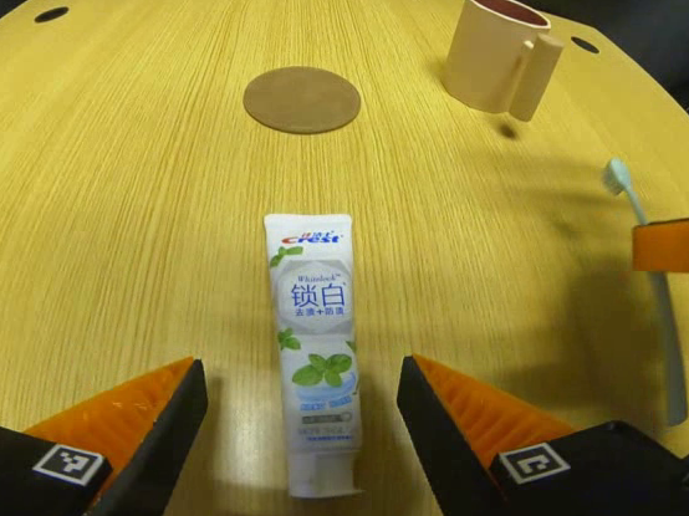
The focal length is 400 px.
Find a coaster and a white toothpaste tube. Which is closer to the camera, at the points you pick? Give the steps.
Coaster: pixel (302, 100), depth ≈ 28.8 cm
White toothpaste tube: pixel (315, 351), depth ≈ 15.4 cm
Comparison: 15.4 < 28.8
Closer to the camera: white toothpaste tube
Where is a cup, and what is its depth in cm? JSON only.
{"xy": [501, 52], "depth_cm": 25.6}
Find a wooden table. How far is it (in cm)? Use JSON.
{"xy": [39, 226], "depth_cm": 20.2}
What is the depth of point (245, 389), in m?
0.160
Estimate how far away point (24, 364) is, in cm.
14.9
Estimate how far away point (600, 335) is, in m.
0.180
